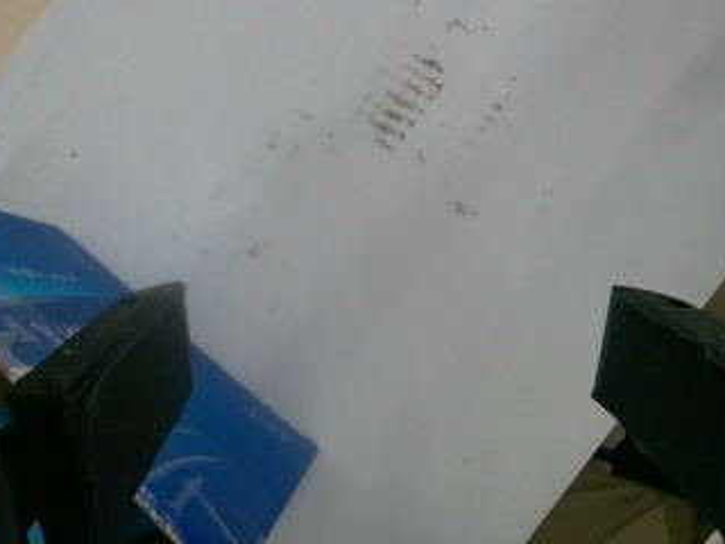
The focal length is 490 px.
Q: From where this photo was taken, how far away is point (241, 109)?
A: 34.7 centimetres
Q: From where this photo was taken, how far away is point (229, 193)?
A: 34.2 centimetres
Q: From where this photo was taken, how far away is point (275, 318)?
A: 33.3 centimetres
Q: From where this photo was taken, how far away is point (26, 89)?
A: 35.7 centimetres
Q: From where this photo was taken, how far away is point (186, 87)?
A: 35.1 centimetres
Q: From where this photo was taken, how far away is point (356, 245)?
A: 33.5 centimetres
